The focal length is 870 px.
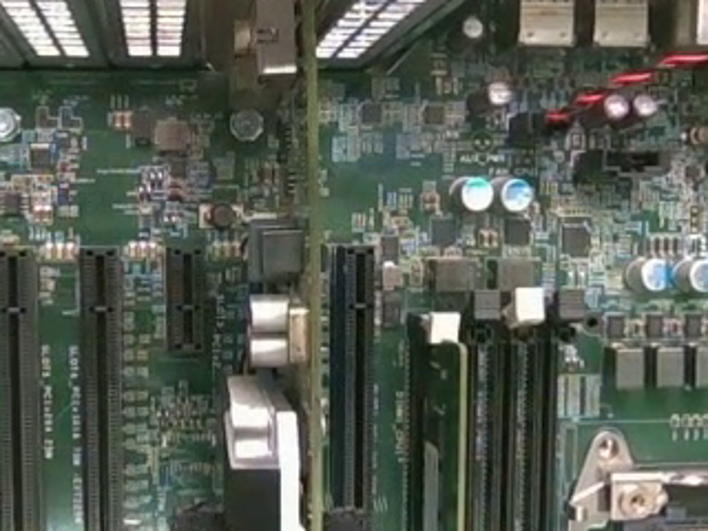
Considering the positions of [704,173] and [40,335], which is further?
[704,173]

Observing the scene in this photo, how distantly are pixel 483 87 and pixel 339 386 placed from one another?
0.270ft

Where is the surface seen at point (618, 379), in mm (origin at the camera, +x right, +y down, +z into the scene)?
(66, 29, 233)

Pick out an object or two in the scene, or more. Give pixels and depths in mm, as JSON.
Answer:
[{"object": "gpu", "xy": [262, 492], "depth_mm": 135}]

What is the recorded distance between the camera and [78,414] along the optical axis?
20.7 cm

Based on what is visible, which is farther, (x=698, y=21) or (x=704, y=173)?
(x=704, y=173)

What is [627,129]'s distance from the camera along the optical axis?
0.23 meters

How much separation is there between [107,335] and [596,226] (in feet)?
0.41

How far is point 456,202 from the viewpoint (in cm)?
22.5

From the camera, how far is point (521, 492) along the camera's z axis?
23.0 centimetres

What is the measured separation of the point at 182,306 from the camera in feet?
0.68

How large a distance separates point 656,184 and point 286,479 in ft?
0.47

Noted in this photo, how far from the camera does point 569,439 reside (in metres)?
0.23

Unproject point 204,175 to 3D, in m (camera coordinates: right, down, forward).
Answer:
(-0.037, -0.022, 0.211)

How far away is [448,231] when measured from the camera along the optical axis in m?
0.23

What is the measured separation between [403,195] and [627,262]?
61mm

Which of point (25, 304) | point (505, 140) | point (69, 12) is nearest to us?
point (69, 12)

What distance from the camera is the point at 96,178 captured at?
0.21 metres
